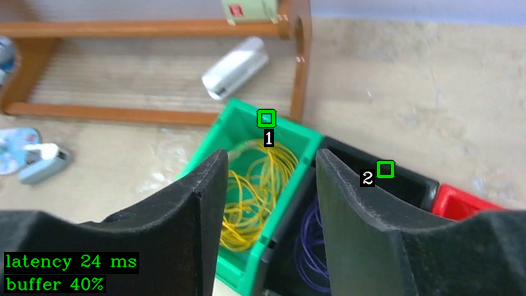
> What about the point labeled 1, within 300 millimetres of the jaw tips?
yes
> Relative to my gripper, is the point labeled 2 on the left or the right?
Right, judging by the image.
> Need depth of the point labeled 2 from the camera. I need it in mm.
Looks like 322 millimetres.
